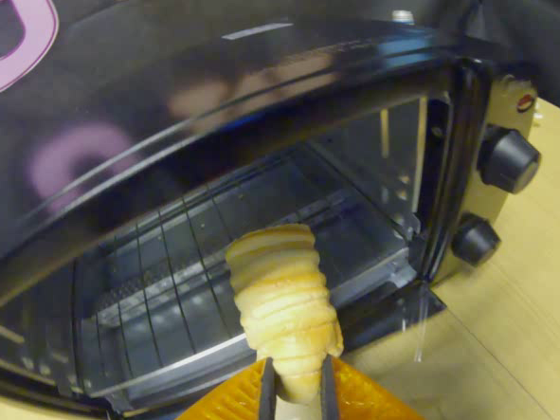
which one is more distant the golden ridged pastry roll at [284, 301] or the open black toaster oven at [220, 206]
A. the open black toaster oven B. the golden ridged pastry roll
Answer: A
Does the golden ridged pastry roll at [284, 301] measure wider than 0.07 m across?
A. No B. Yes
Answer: A
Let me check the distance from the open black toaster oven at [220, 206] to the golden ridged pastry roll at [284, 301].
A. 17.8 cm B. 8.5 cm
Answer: A
